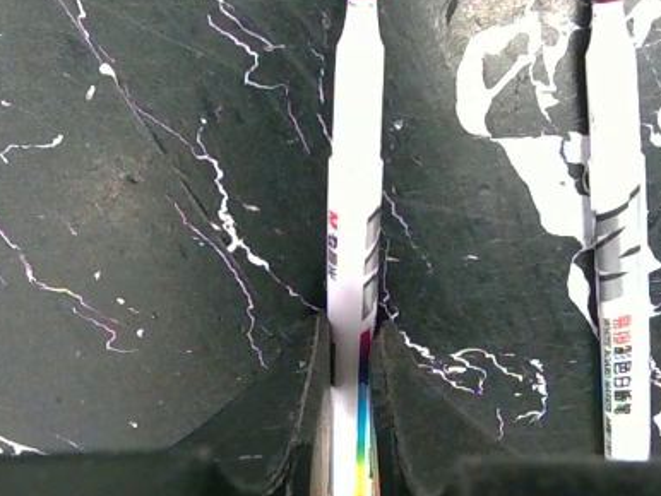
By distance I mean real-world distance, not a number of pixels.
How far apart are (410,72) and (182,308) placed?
0.229 feet

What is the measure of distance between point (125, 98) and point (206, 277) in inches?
1.60

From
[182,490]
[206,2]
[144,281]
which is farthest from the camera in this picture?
[144,281]

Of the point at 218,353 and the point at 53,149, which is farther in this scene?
the point at 218,353

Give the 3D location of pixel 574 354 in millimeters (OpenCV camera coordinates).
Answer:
(56, 25, 153)

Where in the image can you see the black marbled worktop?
(48, 168)

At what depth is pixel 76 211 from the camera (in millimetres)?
134

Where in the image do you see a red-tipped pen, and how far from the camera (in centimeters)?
(357,204), 12.4 centimeters

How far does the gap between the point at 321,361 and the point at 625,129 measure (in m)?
0.067

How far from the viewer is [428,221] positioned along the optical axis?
0.440ft

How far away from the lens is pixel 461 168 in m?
0.128

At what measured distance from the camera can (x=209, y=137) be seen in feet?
0.410

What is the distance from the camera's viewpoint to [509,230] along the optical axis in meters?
0.135

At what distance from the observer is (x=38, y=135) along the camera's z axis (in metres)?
0.125

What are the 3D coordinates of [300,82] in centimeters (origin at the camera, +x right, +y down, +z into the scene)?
(-0.5, -2.9, 11.9)

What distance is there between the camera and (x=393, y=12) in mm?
112

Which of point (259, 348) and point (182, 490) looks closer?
point (182, 490)

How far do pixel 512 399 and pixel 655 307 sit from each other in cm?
3.9

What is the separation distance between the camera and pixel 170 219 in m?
0.135
